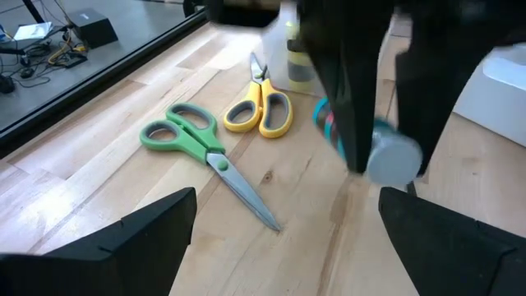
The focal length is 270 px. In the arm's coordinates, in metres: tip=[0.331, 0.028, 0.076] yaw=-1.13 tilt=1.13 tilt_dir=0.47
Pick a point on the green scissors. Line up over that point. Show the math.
Green scissors: pixel (201, 154)
Going straight down, the gripper lands at: (290, 282)
Offset right in the image ≈ -0.079 m
Offset up in the image ≈ 0.117 m
Image right, in the arm's axes = (cos(yaw), sin(yaw)) = (cos(-1.13), sin(-1.13)) = (0.427, -0.904)
Image up, in the arm's axes = (-sin(yaw), cos(yaw)) = (0.904, 0.427)
Move = offset right · image right + offset up · image up = -0.079 · (0.427, -0.904) + 0.117 · (0.904, 0.427) = (0.072, 0.121) m
Goal = tip + move = (0.331, 0.028) + (0.072, 0.121) = (0.403, 0.149) m
Distance to move = √(0.072² + 0.121²) = 0.141 m
Already lined up (within 0.02 m)? 0.141 ≥ 0.02, so no
